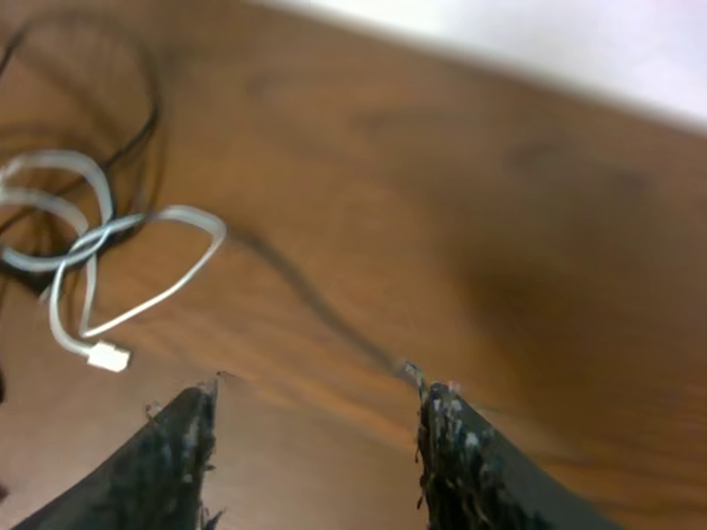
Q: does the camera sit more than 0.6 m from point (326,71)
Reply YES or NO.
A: NO
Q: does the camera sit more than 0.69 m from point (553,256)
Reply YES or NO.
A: NO
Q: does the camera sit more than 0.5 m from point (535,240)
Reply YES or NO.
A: NO
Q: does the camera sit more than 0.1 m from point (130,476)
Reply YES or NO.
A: NO
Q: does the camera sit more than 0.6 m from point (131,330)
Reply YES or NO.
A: NO
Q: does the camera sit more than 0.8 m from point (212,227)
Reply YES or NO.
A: NO
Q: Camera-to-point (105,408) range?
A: About 0.321 m
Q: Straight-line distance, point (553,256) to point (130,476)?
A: About 0.366 m
